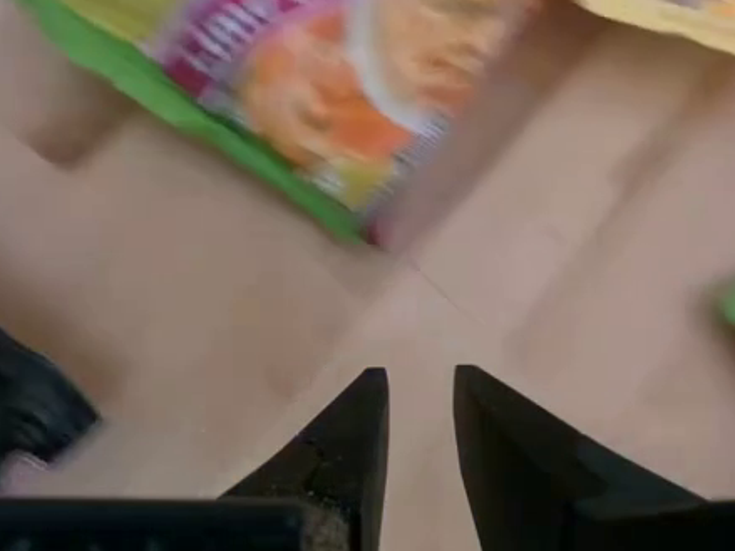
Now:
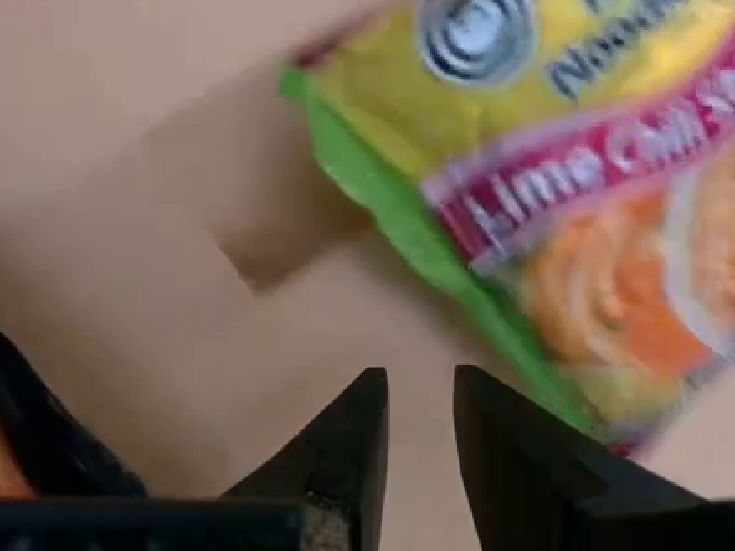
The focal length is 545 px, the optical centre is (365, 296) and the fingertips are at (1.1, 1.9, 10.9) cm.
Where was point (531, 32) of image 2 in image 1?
out of view
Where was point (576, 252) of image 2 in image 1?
[276, 73]
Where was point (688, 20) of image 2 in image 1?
out of view
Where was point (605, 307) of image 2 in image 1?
[311, 113]
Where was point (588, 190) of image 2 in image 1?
[270, 21]
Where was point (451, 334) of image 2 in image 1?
[244, 183]
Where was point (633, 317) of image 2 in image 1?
[338, 117]
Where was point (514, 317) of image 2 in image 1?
[250, 140]
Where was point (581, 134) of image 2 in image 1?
out of view
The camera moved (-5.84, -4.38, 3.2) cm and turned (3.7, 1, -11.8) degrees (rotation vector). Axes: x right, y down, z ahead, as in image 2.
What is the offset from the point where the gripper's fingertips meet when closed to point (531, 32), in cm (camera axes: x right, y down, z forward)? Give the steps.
Match in image 1: out of view, so can't triangulate
Depth by eye ~ 11.0 cm
Right of the camera = (x - centre x) * depth / focal length = (531 - 365) * 11.0 / 545 = 3.4 cm
Down from the camera = (y - centre y) * depth / focal length = (32 - 296) * 11.0 / 545 = -5.3 cm
From the fingertips = (right, down, depth) - fingertips = (3.4, -5.3, 11.0) - (1.1, 1.9, 10.9) = (2.3, -7.2, 0.1) cm
Would closing now pinch that exact spot? no
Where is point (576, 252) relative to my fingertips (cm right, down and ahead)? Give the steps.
Match in image 1: (276, 73)
Lens distortion: small
Corrected for the turn = (276, 73) rotated by (-3.7, -1, 11.8) degrees = (312, 98)
Parallax in x = 312 - 576 = -264 px
Pixels from centre = 312 - 365 = -53 px
Depth = (focal length * move right - pixels from centre * move ahead) / parallax = (545 * (-5.84) - (-53) * 3.2) / (-264) = (-3182.8 - (-169.6)) / (-264) = -3013.2 / (-264) = 11.4 cm
Right of the camera = (x - centre x) * depth / focal length = (576 - 365) * 11.4 / 545 = 4.4 cm
Down from the camera = (y - centre y) * depth / focal length = (252 - 296) * 11.4 / 545 = -0.9 cm
From the fingertips = (right, down, depth) - fingertips = (4.4, -0.9, 11.4) - (1.1, 1.9, 10.9) = (3.3, -2.8, 0.5) cm
Would closing now pinch that exact spot? no
